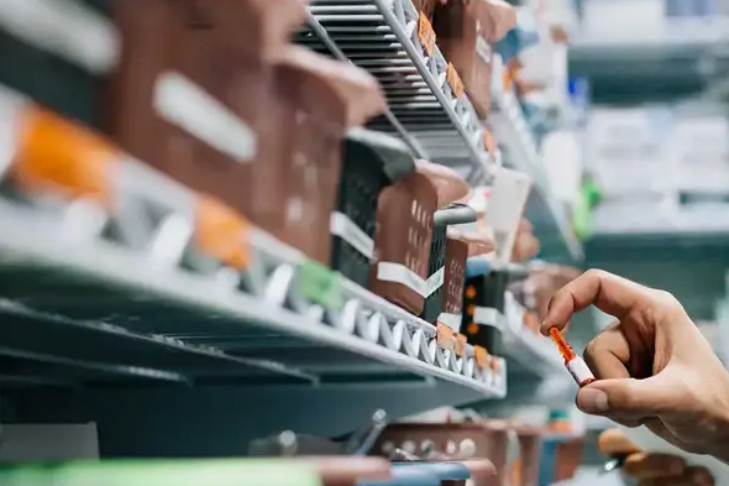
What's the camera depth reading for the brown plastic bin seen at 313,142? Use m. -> roughly 1.33 meters
